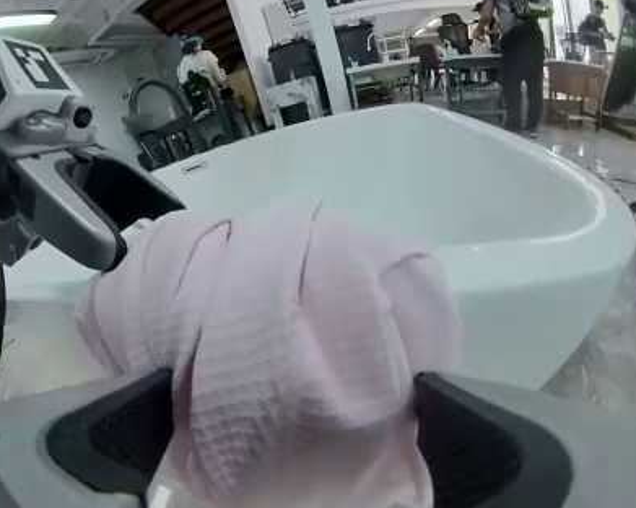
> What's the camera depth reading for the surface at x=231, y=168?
Around 74cm.
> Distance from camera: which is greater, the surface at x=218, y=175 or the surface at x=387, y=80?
The surface at x=387, y=80.
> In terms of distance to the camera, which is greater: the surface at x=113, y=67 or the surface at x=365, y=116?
The surface at x=113, y=67.
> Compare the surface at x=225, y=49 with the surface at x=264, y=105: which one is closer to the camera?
The surface at x=264, y=105.
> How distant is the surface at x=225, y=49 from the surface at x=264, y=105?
Around 186cm.
